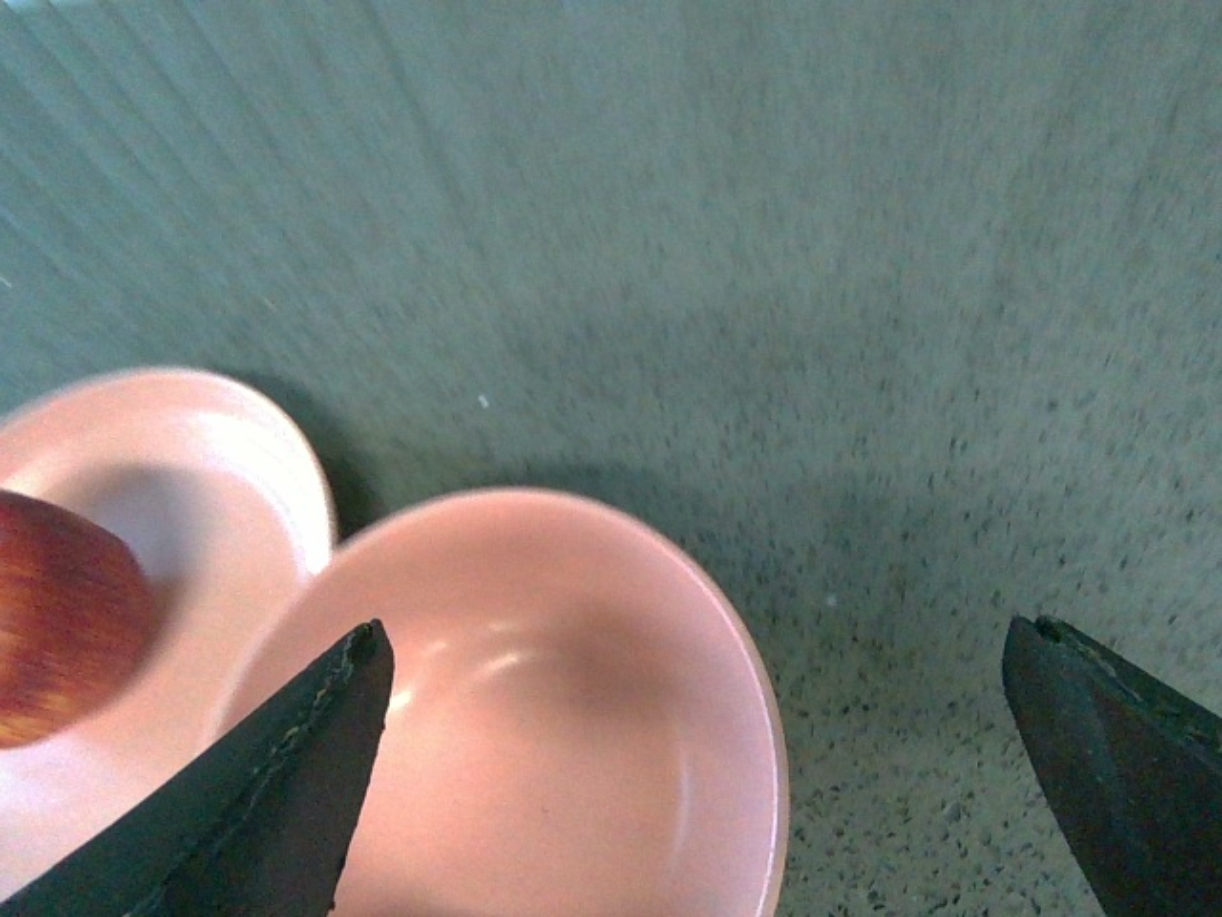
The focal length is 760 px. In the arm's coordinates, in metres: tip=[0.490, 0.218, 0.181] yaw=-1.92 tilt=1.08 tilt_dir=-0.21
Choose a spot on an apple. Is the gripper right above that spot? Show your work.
Apple: pixel (58, 614)
Where the gripper would land: (732, 747)
Offset right in the image ≈ -0.188 m
Offset up in the image ≈ 0.041 m
Image right, in the arm's axes = (cos(yaw), sin(yaw)) = (cos(-1.92), sin(-1.92)) = (-0.342, -0.940)
Image up, in the arm's axes = (-sin(yaw), cos(yaw)) = (0.940, -0.342)
Move = offset right × image right + offset up × image up = -0.188 × (-0.342, -0.940) + 0.041 × (0.940, -0.342) = (0.103, 0.163) m
New position = tip + move = (0.490, 0.218) + (0.103, 0.163) = (0.593, 0.381) m
Length of the move = √(0.103² + 0.163²) = 0.193 m
Lined up (within 0.02 m)? 0.193 ≥ 0.02, so no
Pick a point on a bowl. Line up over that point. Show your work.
Bowl: pixel (552, 707)
Where the gripper would land: (732, 747)
Offset right in the image ≈ -0.053 m
Offset up in the image ≈ 0.019 m
Image right, in the arm's axes = (cos(yaw), sin(yaw)) = (cos(-1.92), sin(-1.92)) = (-0.342, -0.940)
Image up, in the arm's axes = (-sin(yaw), cos(yaw)) = (0.940, -0.342)
Move = offset right × image right + offset up × image up = -0.053 × (-0.342, -0.940) + 0.019 × (0.940, -0.342) = (0.036, 0.043) m
New position = tip + move = (0.490, 0.218) + (0.036, 0.043) = (0.526, 0.261) m
Length of the move = √(0.036² + 0.043²) = 0.056 m
Lined up already (within 0.02 m)? 0.056 ≥ 0.02, so no
